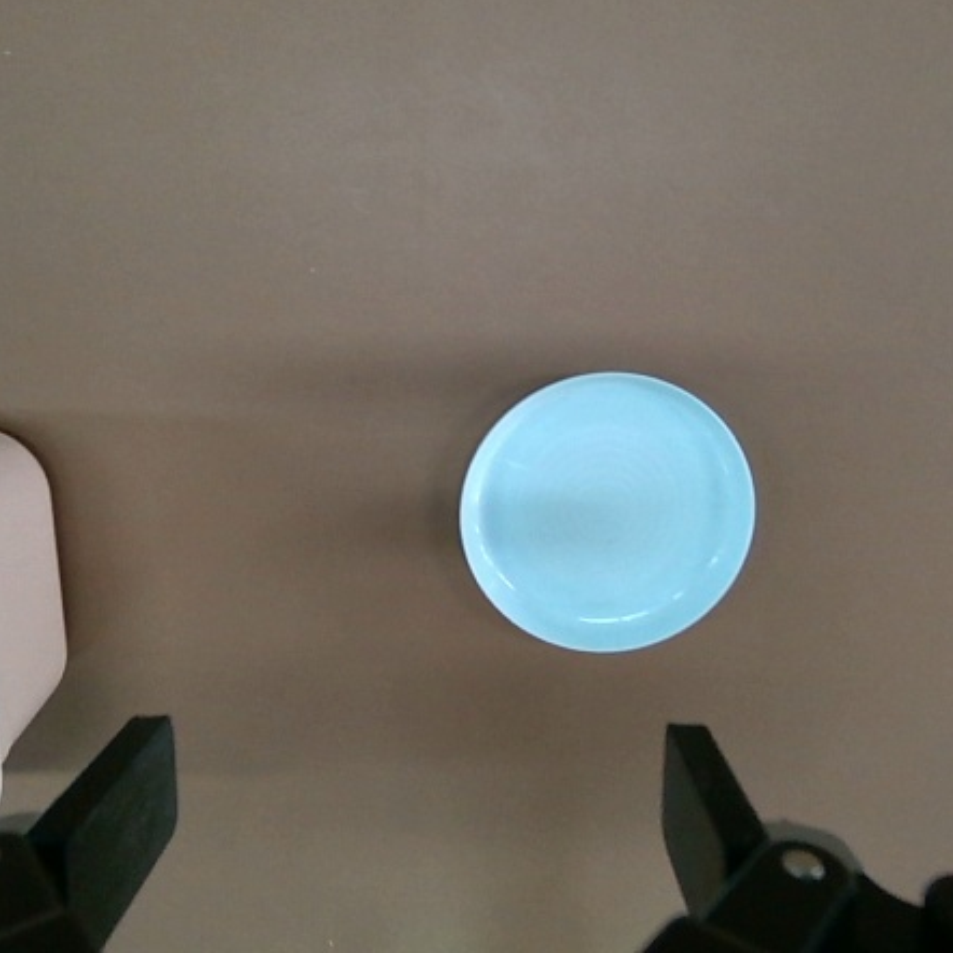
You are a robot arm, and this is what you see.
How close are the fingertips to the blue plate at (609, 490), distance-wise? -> 39.0 cm.
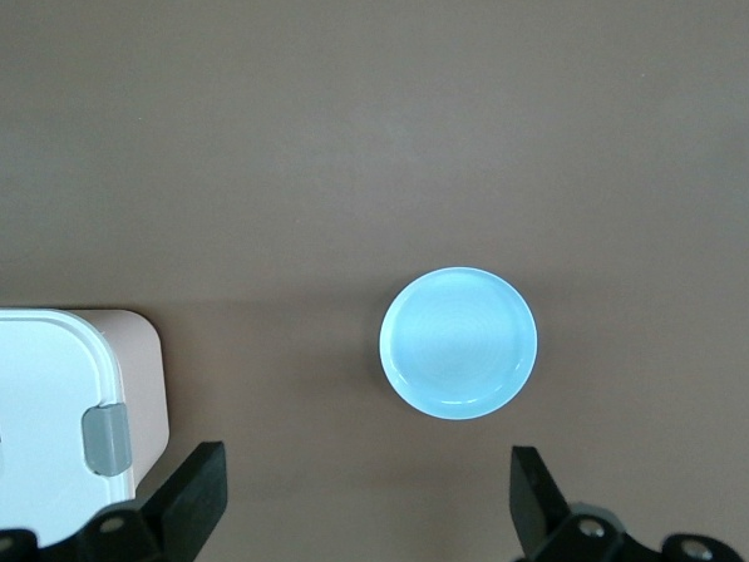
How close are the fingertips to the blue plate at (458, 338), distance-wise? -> 43.3 cm.
